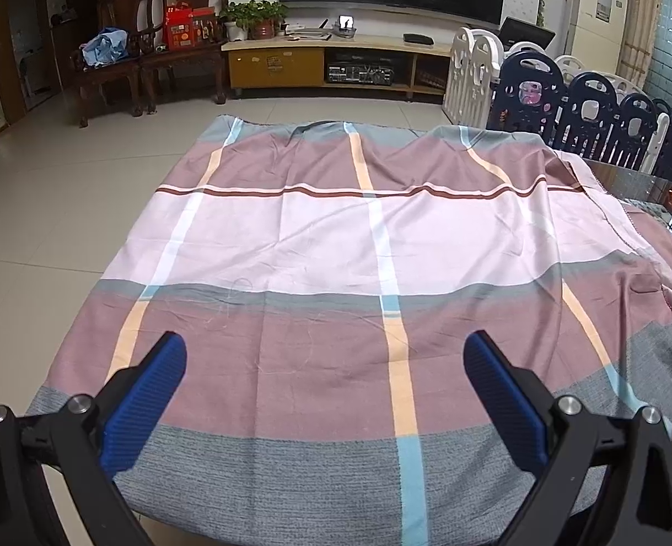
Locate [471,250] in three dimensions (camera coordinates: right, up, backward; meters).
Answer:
(0.136, 0.020, -0.320)

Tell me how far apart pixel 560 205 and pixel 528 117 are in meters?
1.193

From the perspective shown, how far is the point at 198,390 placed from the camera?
210 millimetres

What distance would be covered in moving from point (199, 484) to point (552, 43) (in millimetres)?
3137

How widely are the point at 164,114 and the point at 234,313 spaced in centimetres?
219.1

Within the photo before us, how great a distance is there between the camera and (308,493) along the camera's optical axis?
0.554ft

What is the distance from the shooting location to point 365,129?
1.612ft

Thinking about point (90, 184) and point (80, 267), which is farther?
point (90, 184)

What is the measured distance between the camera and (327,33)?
1839 mm

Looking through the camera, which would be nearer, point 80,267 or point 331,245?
point 331,245

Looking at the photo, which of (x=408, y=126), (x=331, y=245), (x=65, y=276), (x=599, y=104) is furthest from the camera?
(x=408, y=126)

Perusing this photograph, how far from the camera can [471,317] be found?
263 millimetres

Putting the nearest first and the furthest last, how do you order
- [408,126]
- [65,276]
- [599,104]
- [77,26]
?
[65,276], [599,104], [408,126], [77,26]

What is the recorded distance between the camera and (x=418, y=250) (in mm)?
317

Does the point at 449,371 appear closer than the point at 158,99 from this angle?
Yes

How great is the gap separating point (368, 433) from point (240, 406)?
0.084m

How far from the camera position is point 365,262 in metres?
0.304

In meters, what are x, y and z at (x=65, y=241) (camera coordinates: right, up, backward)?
(-1.082, 0.095, -1.037)

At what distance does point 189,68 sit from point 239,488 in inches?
109.26

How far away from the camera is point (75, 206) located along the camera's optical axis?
3.923 feet

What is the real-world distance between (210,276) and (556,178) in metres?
0.507

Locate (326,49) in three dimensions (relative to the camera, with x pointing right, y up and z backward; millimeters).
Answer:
(-52, 1392, -1789)

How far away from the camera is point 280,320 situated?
257mm
